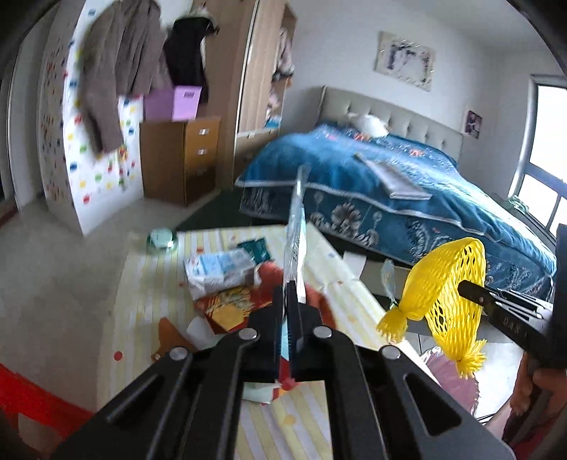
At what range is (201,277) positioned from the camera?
28.4 cm

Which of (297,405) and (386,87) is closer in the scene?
(297,405)

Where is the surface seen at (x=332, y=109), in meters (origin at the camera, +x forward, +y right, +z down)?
(2.014, 0.530, -1.396)

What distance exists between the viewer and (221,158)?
1.516 meters

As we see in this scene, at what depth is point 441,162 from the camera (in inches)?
64.51

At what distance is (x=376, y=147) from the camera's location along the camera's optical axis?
1.626 meters

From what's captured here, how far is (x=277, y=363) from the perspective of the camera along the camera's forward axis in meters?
0.067

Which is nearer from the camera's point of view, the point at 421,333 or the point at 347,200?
the point at 347,200

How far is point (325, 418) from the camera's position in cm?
18.3

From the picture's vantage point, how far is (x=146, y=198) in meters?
1.405

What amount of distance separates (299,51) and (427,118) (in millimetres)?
1666

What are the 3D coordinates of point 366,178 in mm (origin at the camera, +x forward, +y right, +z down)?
(543, 226, -164)

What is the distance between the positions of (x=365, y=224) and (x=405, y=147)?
168.9cm

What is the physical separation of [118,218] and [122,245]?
32.4 centimetres

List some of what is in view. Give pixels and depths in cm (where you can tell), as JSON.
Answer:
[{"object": "mat", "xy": [149, 283], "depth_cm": 31.0}, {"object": "clear plastic wrapper", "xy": [296, 226]}]

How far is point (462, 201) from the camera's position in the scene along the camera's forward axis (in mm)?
525

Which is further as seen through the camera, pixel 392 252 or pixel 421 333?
pixel 421 333

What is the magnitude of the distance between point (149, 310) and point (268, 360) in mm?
285
